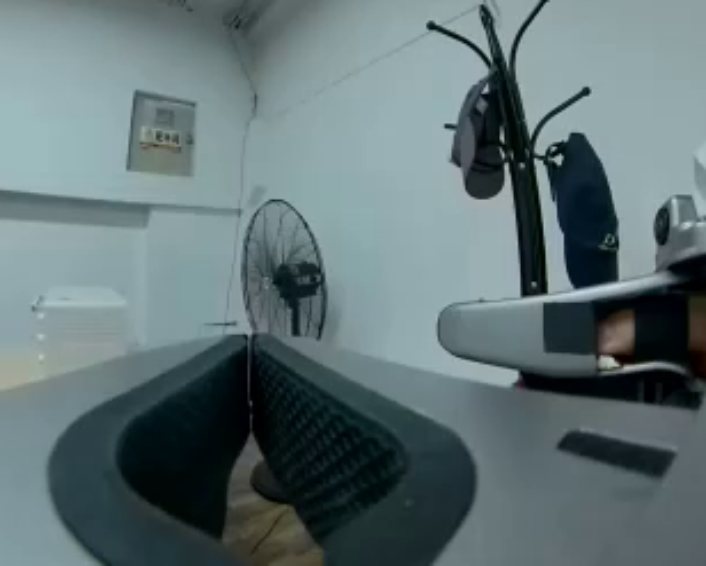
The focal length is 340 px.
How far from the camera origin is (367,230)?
5.574 ft

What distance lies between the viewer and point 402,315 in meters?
1.620

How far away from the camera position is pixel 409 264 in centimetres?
157.9

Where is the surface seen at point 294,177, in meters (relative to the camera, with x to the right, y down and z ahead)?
(-0.336, -0.622, 1.994)

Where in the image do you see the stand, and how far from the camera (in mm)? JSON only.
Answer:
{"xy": [526, 168], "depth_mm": 709}

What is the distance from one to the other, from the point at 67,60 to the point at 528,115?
2408 mm

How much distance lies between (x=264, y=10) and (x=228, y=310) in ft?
7.567

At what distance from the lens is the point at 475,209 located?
1.372 metres

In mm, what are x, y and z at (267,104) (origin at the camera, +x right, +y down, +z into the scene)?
(-558, -1223, 2117)

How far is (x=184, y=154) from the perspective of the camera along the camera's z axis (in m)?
1.950

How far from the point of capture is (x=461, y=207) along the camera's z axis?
4.602 feet

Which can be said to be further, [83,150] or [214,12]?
[214,12]

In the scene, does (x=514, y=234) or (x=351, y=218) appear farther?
(x=351, y=218)

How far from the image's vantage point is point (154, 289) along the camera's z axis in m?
1.977

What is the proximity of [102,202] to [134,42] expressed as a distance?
1118 millimetres

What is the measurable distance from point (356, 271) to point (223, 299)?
1084mm

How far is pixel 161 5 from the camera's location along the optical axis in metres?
1.617

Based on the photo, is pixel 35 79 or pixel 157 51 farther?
pixel 157 51
